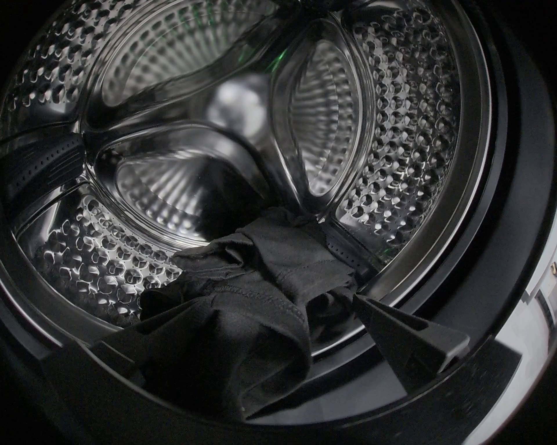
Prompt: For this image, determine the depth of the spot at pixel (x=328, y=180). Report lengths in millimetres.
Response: The depth is 277 mm.

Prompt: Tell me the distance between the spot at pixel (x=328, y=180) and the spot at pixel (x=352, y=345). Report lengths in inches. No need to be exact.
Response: Roughly 10 in.

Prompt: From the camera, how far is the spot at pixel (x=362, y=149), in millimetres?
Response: Somewhere near 251 mm.

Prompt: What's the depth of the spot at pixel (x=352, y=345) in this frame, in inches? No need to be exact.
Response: Around 3 in.

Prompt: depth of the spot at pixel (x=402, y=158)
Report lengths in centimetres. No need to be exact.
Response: About 19 cm.

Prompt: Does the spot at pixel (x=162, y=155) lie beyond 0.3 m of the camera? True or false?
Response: false

